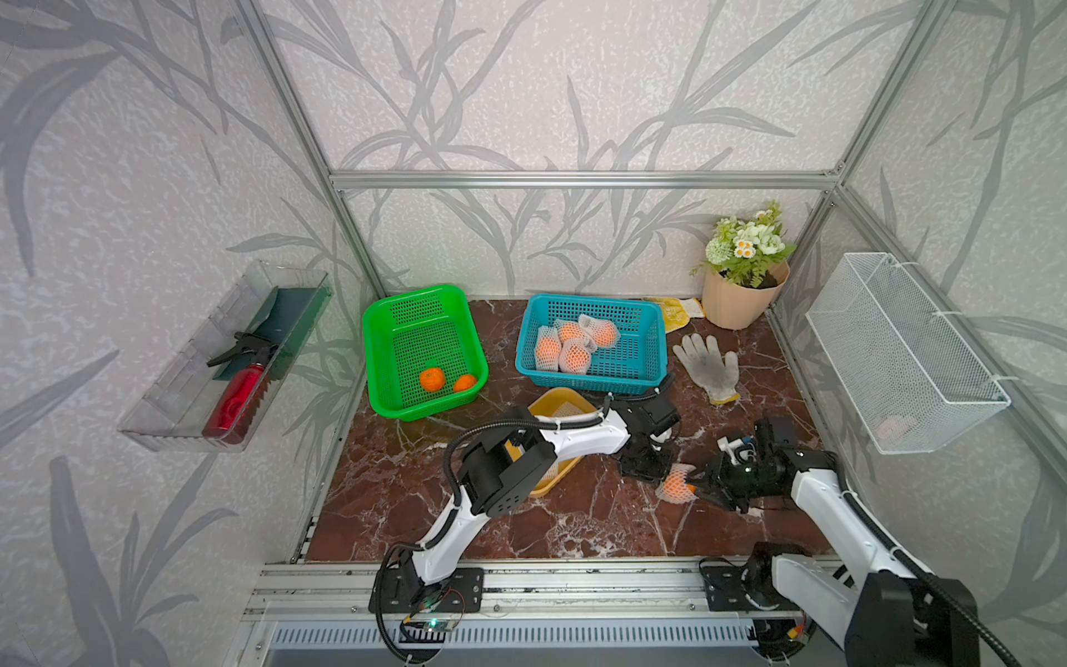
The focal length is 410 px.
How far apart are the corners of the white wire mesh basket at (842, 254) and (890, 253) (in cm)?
9.6
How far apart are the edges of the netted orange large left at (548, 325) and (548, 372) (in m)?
0.125
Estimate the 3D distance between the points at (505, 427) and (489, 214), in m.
0.674
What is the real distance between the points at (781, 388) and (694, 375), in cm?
22.0
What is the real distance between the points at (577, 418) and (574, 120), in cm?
64.4
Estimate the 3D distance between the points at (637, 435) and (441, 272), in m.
0.793
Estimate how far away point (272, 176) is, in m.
0.802
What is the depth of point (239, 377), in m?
0.624
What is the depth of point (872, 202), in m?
0.894
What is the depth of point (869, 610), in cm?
42.0
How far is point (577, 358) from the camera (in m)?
1.001
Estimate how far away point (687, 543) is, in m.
0.805
